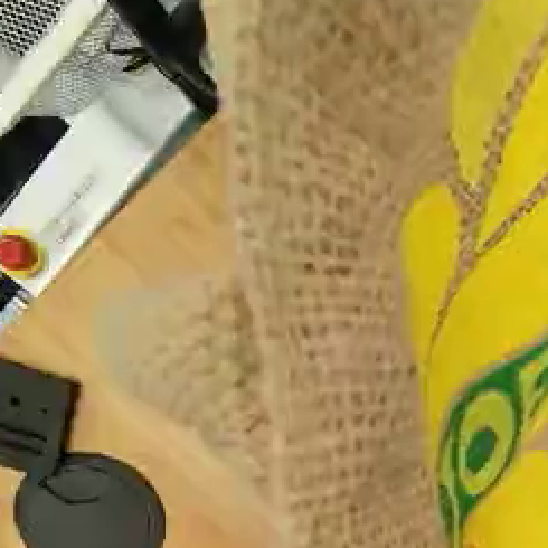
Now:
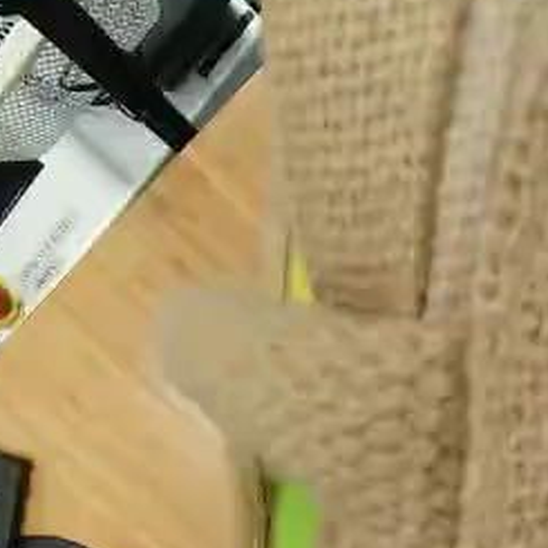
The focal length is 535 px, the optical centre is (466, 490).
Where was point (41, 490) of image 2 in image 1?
[87, 411]
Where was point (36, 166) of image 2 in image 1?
[64, 128]
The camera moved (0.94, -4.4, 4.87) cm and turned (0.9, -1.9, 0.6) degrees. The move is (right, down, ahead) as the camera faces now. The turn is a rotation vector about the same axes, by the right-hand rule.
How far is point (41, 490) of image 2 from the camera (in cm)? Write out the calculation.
Same point in image 1: (87, 411)
Lens distortion: small
Corrected for the turn = (87, 411) rotated by (-0.9, 1.9, -0.6) degrees = (113, 425)
Shift in x = 113 − 41 = 72 px
Pixels from centre = 113 − 466 = -353 px
Depth = (focal length × move right − pixels from centre × move ahead) / shift = (535 × 0.94 − (-353) × 4.87) / 72 = (502.9 − (-1719.11)) / 72 = 2222.01 / 72 = 30.9 cm
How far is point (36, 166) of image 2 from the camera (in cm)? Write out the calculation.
Same point in image 1: (64, 128)
Lens distortion: too large to triangulate
Depth by eye ≈ 44.1 cm
